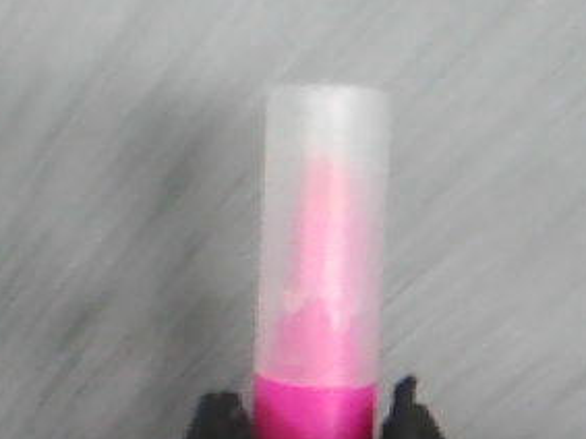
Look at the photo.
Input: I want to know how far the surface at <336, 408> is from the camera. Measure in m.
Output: 0.105m
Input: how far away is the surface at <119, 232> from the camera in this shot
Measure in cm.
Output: 19.9cm
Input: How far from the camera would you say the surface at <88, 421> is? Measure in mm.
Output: 189mm
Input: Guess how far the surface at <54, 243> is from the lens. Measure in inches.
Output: 7.7in
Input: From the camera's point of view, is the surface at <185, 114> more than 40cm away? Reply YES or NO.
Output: NO
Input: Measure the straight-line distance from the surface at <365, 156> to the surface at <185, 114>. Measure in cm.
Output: 10.4cm
